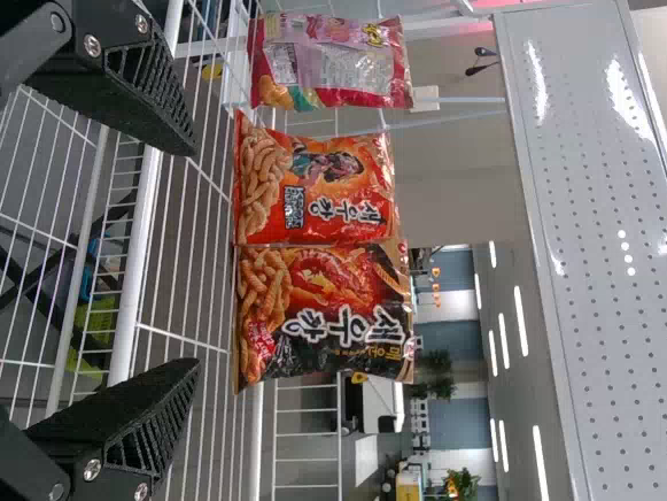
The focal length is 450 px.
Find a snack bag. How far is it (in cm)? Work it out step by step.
Position in the image: (315, 61)
Edge pixels: (250, 62), (406, 62)
Apparent size = 406 - 250 = 156 px
Physical size ~ 22.3 cm
Depth = focal length * physical size / apparent size = 450 * 22.3 / 156 = 64.3 cm
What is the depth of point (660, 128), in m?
0.58
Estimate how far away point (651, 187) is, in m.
0.56
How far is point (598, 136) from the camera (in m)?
0.59
